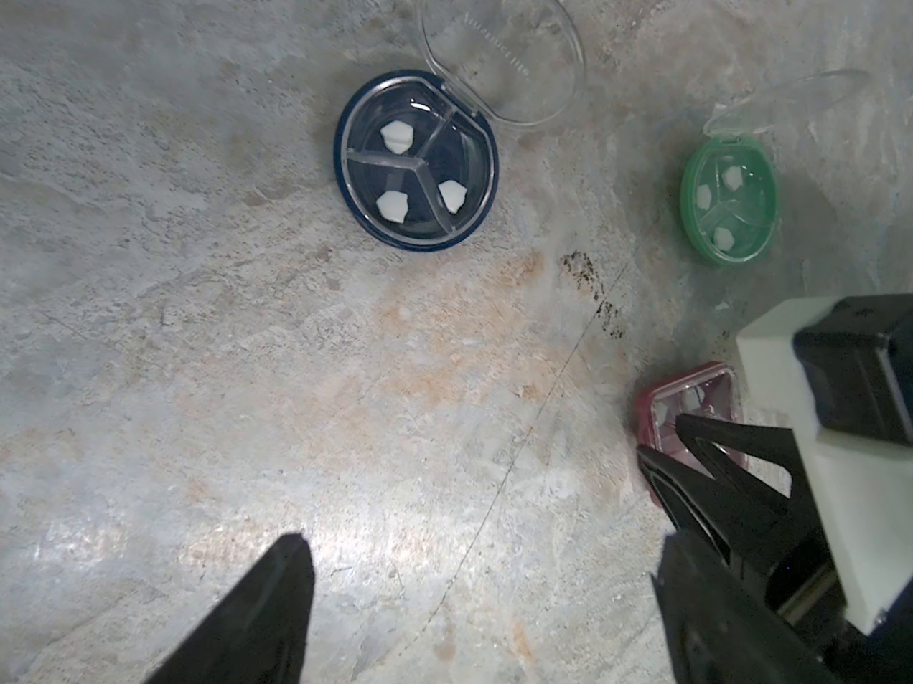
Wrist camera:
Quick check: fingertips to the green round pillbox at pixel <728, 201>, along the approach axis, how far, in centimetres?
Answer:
~22.4 centimetres.
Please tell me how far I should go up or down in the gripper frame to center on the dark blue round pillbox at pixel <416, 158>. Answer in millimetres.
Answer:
Up 33 millimetres.
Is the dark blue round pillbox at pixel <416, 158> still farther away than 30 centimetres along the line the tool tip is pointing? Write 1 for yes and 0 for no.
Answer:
0
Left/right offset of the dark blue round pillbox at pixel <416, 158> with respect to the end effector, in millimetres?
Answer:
Left 32 millimetres.
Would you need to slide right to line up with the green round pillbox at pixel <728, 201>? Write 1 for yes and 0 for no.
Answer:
1
